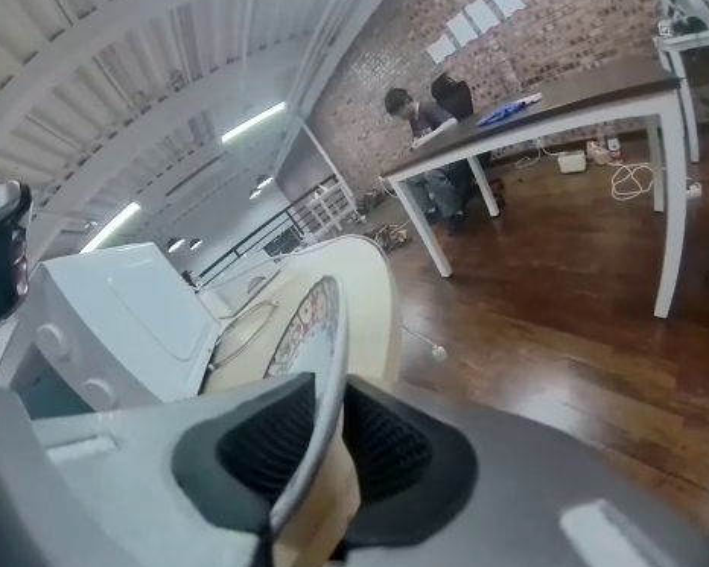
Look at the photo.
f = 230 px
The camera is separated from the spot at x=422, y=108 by 143.7cm.
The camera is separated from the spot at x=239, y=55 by 182.2cm.
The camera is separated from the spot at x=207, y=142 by 326.3cm.
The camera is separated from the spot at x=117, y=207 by 266.1cm.
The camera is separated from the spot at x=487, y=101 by 178.3cm.
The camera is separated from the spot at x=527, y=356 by 73.0cm.
